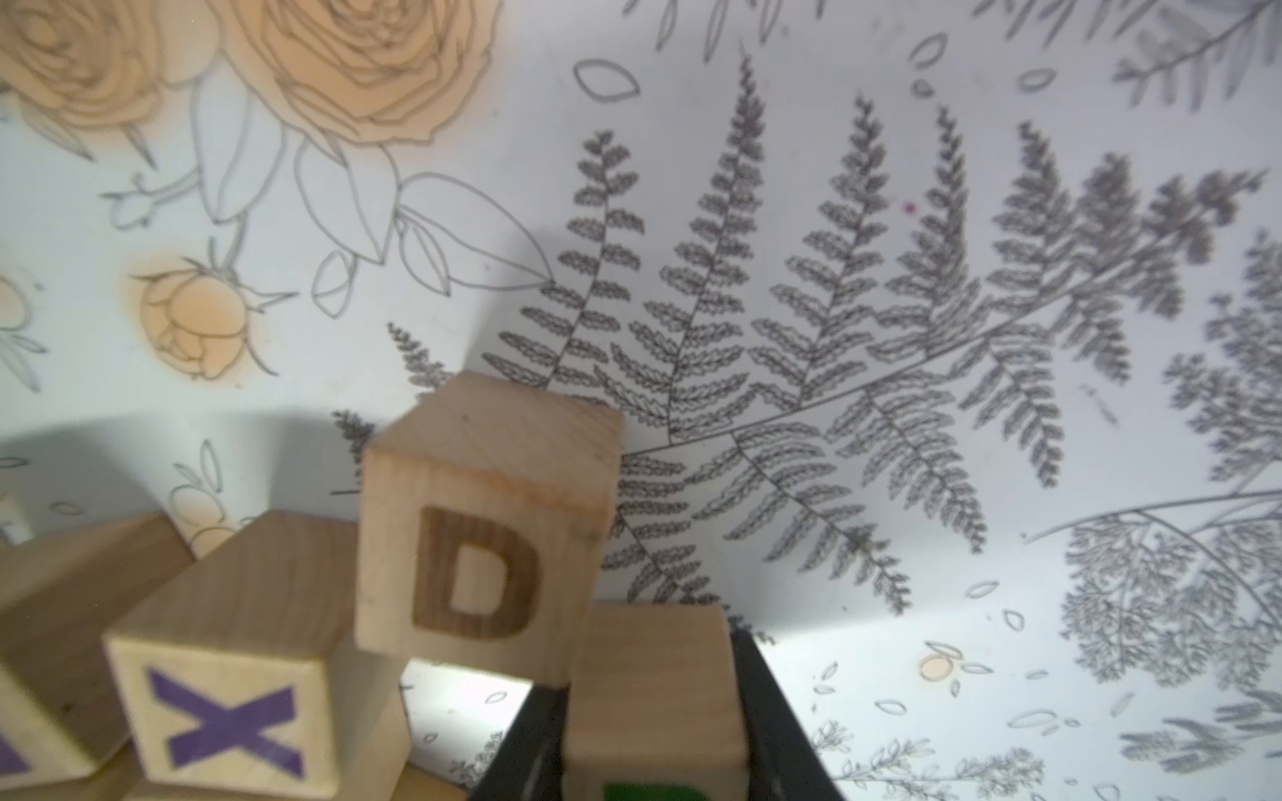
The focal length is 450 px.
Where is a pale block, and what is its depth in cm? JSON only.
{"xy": [656, 729], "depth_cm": 7.2}
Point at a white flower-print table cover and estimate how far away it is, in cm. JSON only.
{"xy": [888, 240], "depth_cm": 7.3}
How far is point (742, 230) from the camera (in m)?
0.072
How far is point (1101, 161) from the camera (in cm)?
6.9
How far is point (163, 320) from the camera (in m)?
0.075
